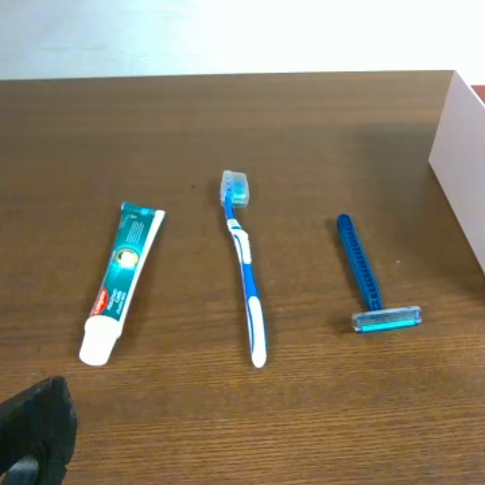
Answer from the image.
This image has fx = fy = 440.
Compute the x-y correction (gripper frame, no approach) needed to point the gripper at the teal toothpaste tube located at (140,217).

11.6 cm to the left and 5.9 cm down.

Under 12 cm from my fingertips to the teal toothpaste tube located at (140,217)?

No.

